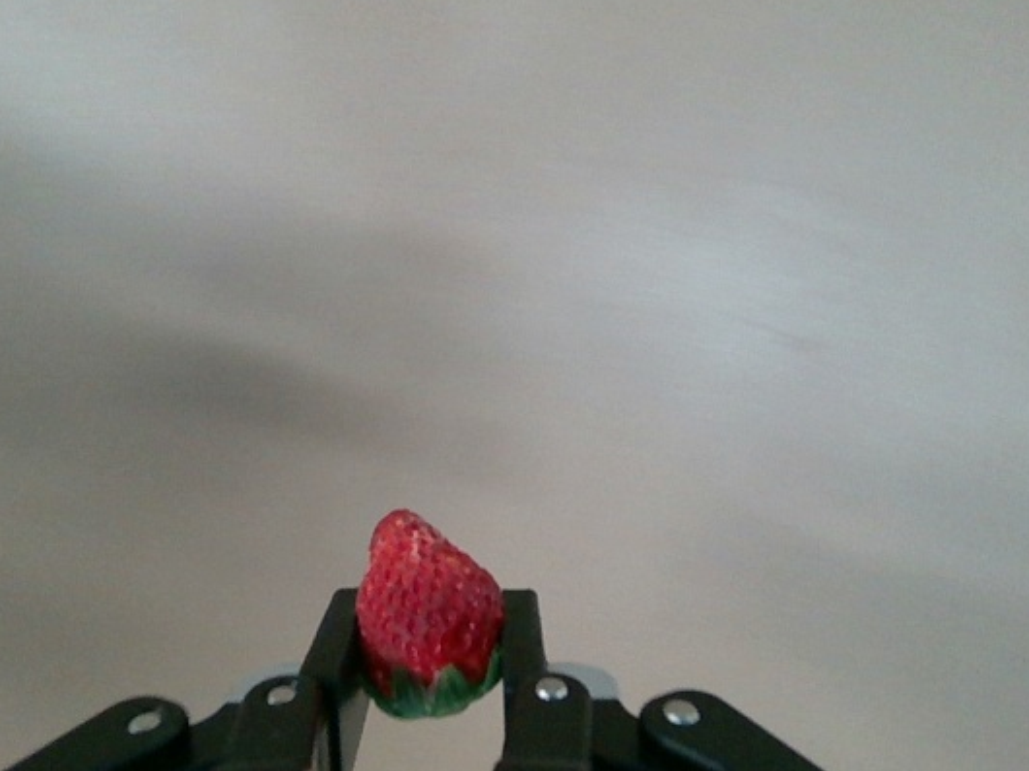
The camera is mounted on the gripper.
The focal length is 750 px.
Q: How much jaw opening does the dimpled red strawberry at (430, 608) require?
A: 0.026 m
Q: what depth is the dimpled red strawberry at (430, 608) at
A: 0.132 m
